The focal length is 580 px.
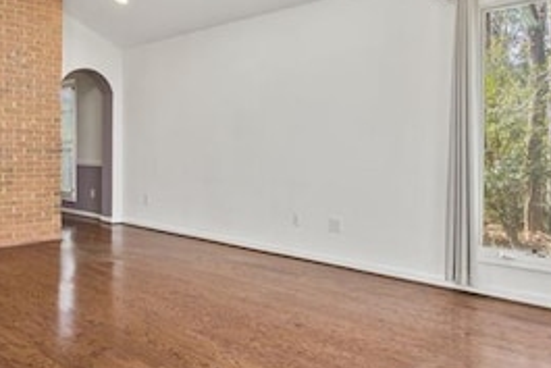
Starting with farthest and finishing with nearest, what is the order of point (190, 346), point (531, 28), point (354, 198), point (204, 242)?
point (204, 242), point (354, 198), point (531, 28), point (190, 346)

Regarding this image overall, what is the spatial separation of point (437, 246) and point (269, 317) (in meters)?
1.73

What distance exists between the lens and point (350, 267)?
5488 millimetres

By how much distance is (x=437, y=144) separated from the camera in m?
4.90

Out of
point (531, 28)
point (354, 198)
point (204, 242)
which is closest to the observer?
point (531, 28)

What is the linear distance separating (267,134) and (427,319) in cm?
280

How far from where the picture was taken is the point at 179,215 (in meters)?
7.24

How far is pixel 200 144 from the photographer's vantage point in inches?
273

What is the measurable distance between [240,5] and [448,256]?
10.7 ft

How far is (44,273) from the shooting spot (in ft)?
16.0

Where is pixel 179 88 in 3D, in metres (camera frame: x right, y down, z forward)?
(-1.23, -1.21, 7.11)

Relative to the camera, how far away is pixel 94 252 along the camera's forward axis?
589 cm

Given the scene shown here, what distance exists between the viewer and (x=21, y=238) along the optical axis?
20.0ft

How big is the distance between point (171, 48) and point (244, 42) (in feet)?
4.25

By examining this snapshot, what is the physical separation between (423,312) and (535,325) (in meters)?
0.68

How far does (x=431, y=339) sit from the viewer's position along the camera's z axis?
363 centimetres

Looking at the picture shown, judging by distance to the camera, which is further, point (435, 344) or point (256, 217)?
point (256, 217)

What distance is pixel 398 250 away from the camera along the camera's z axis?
17.0 feet

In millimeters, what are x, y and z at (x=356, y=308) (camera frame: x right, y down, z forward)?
(544, 872, 4237)

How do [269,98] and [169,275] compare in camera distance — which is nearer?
[169,275]

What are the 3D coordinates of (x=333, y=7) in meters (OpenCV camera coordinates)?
(0.52, -1.69, 5.50)

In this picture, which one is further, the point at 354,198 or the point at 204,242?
the point at 204,242

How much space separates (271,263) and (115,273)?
1.52m
